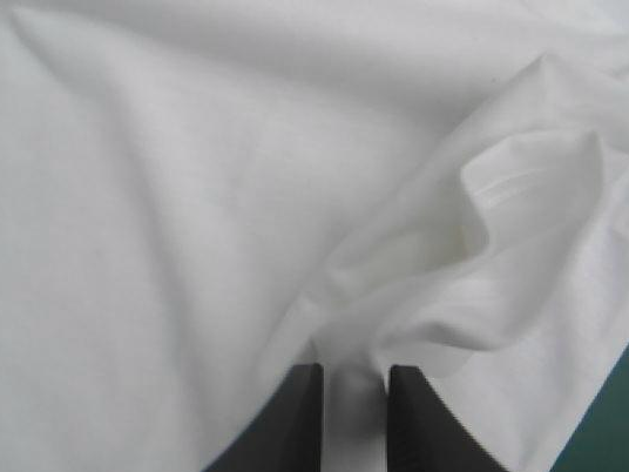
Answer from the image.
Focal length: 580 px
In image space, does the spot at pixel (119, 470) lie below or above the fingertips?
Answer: below
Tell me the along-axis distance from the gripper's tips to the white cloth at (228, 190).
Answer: 3.4 in
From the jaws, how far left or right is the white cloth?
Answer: left: 1.7 in
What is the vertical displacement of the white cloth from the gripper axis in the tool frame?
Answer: up: 1.0 in
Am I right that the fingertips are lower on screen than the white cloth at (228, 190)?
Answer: yes
